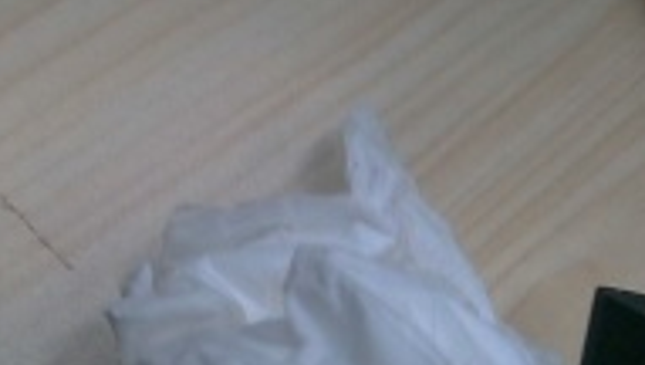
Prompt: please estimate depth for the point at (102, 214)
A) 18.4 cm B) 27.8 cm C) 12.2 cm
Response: C

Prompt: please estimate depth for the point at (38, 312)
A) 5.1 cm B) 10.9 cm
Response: B

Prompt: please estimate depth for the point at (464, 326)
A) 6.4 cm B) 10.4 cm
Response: A

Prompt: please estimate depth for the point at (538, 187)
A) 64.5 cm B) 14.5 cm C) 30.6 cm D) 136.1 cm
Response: B

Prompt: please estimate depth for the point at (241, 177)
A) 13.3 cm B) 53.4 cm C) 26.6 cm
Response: A

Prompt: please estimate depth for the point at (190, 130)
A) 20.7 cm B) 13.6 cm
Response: B

